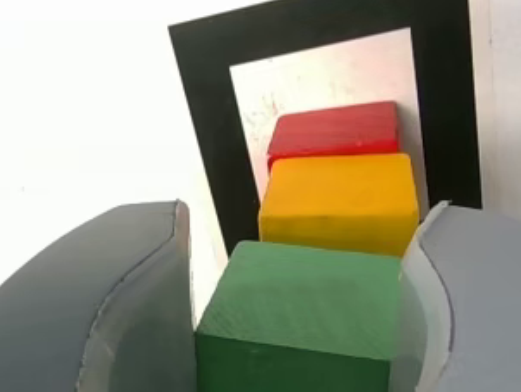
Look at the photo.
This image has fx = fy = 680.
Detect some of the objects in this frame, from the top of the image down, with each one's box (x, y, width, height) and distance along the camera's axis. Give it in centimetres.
- red block: [267, 102, 132, 66]; 21.2 cm
- yellow block: [259, 154, 160, 102]; 17.6 cm

